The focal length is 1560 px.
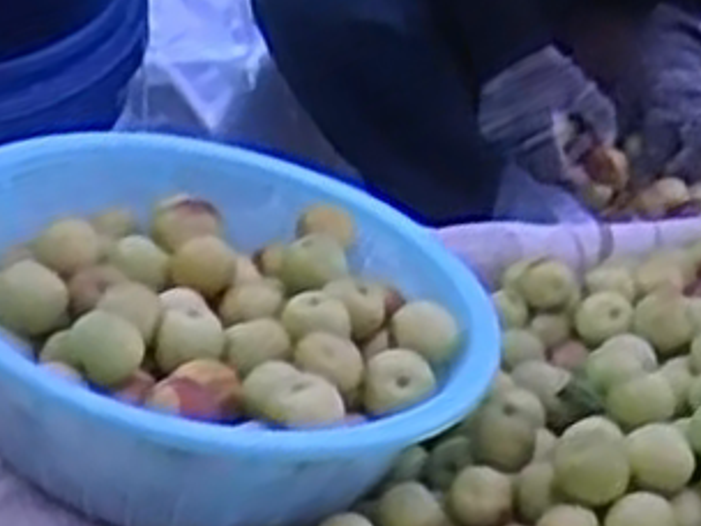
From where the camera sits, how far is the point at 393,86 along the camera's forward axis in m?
1.37

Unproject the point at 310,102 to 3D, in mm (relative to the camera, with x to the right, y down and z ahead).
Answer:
(-37, -141, 1390)

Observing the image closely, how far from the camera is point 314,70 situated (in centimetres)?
135.6

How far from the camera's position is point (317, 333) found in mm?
712

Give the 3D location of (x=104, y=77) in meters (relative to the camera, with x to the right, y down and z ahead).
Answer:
(-0.174, -0.132, 1.103)

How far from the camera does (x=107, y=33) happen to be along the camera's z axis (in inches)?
42.43

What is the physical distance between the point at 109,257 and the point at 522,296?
10.37 inches

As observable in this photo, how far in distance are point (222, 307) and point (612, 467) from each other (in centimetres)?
19.3

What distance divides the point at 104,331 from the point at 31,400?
48 millimetres

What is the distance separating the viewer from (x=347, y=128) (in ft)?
4.60

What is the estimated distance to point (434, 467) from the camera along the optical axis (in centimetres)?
76.3

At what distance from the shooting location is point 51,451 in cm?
66.1

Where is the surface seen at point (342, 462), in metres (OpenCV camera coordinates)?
(-0.004, 0.083, 0.653)

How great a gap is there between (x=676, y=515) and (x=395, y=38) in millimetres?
710

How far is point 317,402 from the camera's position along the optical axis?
65.5 centimetres

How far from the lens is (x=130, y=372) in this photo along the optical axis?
67.5 centimetres

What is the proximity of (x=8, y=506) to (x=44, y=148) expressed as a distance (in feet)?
0.66
